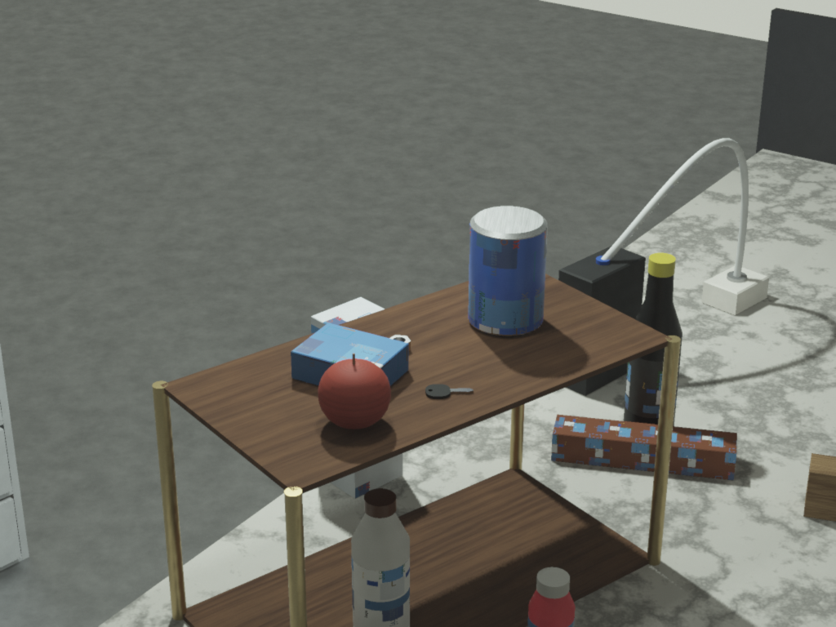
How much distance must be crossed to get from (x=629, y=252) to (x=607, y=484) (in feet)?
1.071

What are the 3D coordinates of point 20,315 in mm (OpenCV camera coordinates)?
(-1000, 5, 3852)

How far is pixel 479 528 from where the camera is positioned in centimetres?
164.3

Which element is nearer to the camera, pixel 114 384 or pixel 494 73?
pixel 114 384

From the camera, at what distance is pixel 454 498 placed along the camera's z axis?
5.559 ft

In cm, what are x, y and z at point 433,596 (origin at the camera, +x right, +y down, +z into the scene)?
(1.5, 28.4, 153.7)

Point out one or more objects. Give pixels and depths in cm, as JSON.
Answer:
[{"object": "box", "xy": [640, 446], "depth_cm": 174.2}, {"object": "can", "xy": [507, 271], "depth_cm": 144.7}]

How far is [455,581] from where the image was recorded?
5.115 ft

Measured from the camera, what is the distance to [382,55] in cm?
579.6

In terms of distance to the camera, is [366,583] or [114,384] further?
[114,384]

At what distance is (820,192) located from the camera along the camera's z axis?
2.505 m

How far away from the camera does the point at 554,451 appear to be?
1767 millimetres

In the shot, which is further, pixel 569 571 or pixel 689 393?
pixel 689 393

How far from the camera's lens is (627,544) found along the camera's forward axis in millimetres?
1618

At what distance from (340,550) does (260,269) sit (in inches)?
99.96

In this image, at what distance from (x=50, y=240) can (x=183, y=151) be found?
747 millimetres

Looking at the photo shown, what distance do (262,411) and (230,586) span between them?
28.5 cm

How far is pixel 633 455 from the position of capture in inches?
68.86
